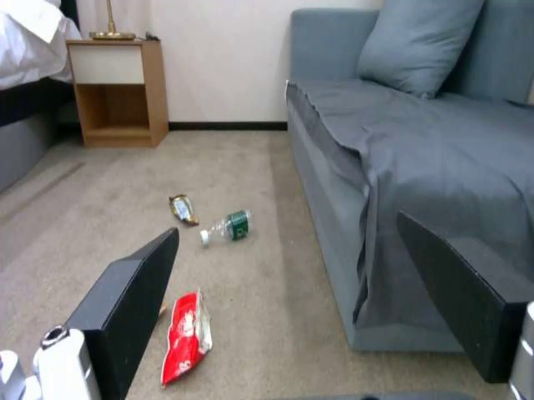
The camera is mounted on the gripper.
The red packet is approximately nine centimetres in width.
